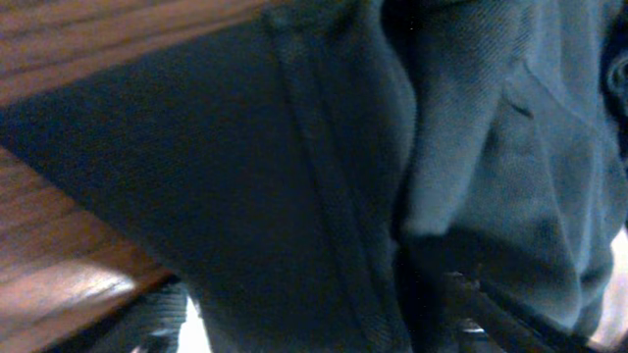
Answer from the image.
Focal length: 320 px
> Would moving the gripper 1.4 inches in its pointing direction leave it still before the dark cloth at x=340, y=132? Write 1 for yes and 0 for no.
0
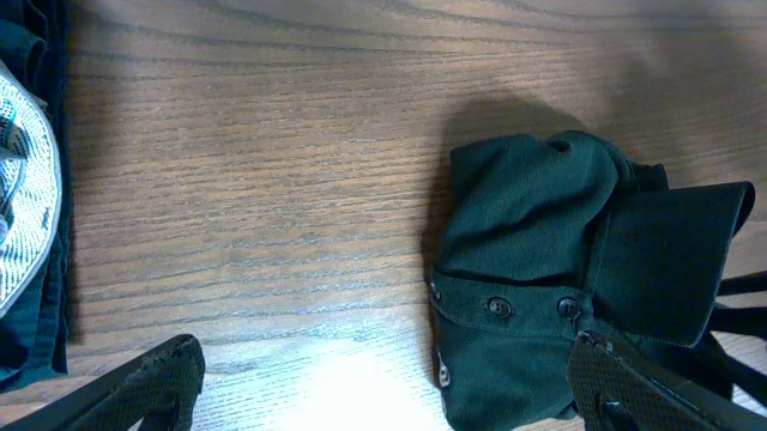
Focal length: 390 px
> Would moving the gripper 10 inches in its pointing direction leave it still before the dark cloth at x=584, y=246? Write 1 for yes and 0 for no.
0
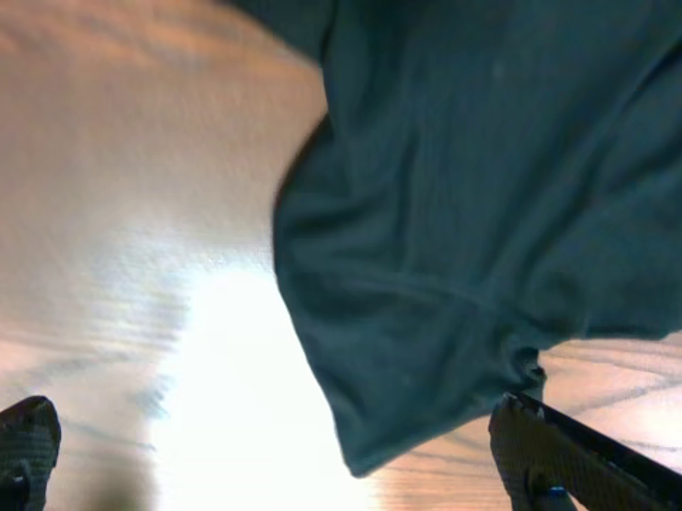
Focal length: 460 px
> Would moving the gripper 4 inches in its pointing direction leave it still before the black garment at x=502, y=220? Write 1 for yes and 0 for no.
1
